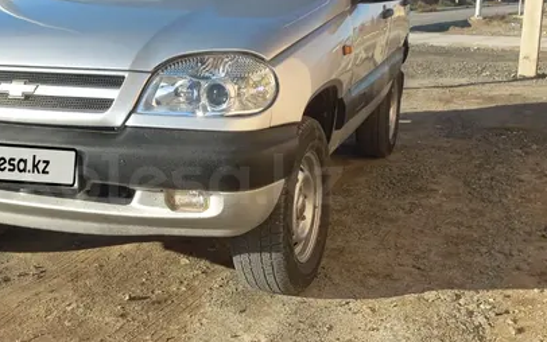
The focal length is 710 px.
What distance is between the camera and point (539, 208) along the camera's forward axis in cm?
442

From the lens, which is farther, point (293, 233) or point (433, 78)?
point (433, 78)

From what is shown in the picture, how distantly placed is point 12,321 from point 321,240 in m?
1.36

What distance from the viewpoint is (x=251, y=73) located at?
2.49 metres

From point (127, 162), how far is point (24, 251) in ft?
4.47

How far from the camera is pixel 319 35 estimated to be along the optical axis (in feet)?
9.93

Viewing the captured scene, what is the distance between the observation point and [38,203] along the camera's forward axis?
2.51 meters

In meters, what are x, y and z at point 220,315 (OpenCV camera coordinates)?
(-0.22, 0.59, 2.85)

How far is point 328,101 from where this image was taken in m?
3.26

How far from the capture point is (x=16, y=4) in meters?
3.15

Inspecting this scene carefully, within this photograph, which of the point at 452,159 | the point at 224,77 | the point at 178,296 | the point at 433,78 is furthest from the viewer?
the point at 433,78

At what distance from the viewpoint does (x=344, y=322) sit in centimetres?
284

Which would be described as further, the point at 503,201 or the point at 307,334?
the point at 503,201

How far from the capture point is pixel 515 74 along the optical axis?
37.0 ft

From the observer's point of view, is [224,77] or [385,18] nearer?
[224,77]

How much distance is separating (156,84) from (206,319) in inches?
38.5

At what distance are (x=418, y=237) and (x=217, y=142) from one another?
178cm

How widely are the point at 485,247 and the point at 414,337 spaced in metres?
1.15

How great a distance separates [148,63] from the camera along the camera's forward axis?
8.05 feet

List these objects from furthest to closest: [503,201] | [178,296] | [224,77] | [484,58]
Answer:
[484,58] → [503,201] → [178,296] → [224,77]

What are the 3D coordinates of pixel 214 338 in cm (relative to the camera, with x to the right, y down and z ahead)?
(-22, 63, 265)

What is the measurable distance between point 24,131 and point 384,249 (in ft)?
6.35

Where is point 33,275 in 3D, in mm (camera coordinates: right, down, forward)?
(-1102, 480, 3140)
